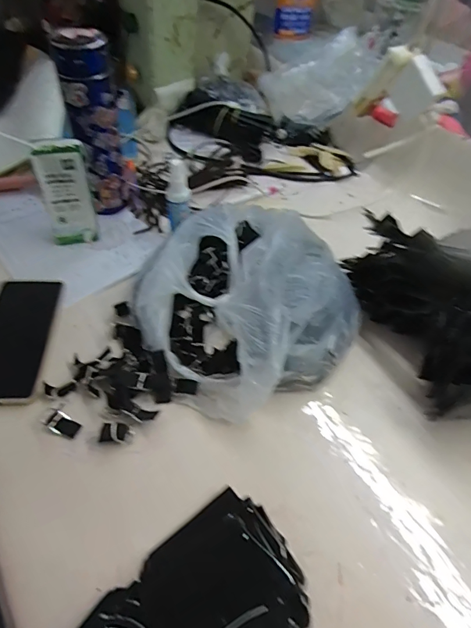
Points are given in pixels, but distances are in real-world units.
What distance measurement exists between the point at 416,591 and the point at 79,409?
33.5 cm

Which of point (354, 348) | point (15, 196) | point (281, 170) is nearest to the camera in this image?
point (354, 348)

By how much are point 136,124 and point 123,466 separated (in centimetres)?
63.9

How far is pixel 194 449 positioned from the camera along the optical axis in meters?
0.400

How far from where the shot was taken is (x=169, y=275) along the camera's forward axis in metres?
0.448

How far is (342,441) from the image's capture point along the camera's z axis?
1.368 ft

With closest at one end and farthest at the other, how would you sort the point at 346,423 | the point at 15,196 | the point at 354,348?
1. the point at 346,423
2. the point at 354,348
3. the point at 15,196

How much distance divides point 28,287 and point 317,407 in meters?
0.366

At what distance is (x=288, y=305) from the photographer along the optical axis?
42.5cm

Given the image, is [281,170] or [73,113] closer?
[73,113]

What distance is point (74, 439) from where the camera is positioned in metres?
0.398

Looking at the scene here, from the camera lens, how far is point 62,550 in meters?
0.345

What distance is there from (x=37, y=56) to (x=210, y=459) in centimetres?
74.9

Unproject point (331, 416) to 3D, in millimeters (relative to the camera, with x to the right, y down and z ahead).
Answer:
(99, 106, 436)

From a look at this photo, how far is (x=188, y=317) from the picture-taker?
0.495m

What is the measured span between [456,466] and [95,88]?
0.566 m

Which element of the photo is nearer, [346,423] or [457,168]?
[346,423]

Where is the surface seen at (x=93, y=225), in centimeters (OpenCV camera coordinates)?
(-18.9, -11.8, 56.1)

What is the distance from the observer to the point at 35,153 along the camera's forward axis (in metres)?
0.475

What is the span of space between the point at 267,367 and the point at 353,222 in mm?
349

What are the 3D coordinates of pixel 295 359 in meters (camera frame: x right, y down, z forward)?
(0.059, 0.045, 0.414)

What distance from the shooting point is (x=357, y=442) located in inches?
16.37

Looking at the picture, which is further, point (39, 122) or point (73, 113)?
point (39, 122)
